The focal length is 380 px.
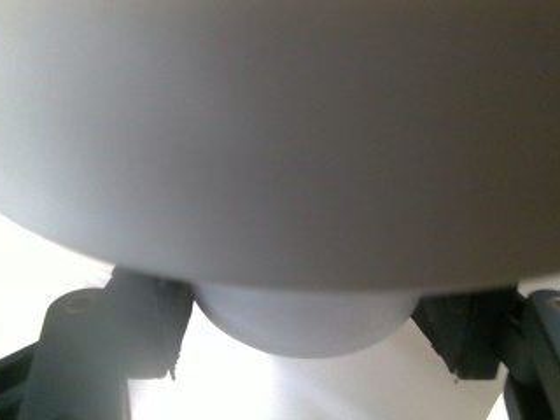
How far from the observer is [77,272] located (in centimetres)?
26.7

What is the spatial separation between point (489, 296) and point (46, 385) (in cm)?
7.3

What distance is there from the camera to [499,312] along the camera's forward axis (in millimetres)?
72

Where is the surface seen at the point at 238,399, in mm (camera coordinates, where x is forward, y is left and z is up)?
(181, 20, -91)

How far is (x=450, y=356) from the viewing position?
78mm

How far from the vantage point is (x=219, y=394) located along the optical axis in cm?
19.1

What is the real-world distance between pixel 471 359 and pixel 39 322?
0.244 m

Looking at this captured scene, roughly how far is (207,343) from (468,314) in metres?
0.175

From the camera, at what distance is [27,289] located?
251 millimetres

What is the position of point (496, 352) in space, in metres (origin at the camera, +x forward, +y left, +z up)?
(0.074, -0.041, -0.027)

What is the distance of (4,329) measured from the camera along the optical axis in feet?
0.727

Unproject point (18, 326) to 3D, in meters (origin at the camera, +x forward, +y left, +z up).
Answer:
(0.224, 0.161, -0.072)

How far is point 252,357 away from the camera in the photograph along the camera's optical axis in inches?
7.83

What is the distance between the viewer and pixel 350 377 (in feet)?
0.615

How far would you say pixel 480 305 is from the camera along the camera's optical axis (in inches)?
2.83
